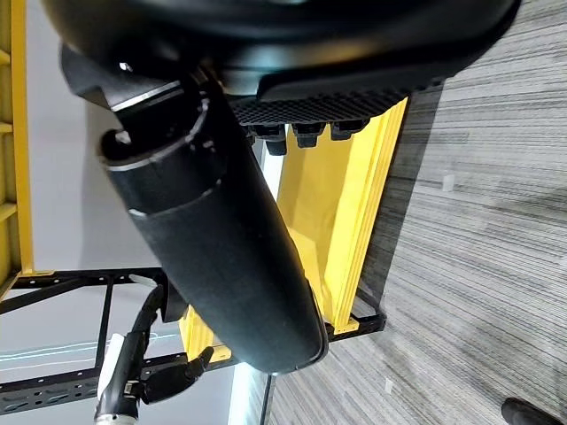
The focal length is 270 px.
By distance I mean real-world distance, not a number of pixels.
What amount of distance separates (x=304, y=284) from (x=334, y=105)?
54 millimetres

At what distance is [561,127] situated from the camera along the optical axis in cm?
50.5

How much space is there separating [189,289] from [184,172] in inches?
1.32

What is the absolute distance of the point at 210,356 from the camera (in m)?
0.477

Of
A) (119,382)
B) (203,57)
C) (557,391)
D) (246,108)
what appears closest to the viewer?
(203,57)

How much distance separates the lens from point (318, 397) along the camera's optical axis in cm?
108.4

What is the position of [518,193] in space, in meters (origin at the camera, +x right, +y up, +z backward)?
(0.495, 0.055, -0.563)

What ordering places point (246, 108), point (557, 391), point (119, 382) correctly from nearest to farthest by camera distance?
1. point (246, 108)
2. point (119, 382)
3. point (557, 391)

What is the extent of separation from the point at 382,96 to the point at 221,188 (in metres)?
0.045

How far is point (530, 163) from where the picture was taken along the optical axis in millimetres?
548

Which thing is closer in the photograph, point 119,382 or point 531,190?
point 119,382

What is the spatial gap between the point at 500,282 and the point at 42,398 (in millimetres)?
964

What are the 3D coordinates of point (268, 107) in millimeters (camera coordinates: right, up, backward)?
(-4, 30, -72)

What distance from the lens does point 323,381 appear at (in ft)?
3.468

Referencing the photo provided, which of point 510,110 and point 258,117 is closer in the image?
point 258,117

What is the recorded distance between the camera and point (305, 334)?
3.57 inches

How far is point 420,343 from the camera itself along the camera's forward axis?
731 millimetres

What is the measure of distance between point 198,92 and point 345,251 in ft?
2.220

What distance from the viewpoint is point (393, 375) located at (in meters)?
0.796

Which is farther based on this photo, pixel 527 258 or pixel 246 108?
pixel 527 258

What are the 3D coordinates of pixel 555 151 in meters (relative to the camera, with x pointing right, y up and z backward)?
(0.527, 0.131, -0.514)

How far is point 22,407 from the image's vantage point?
0.490 m

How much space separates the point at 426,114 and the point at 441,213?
282 millimetres
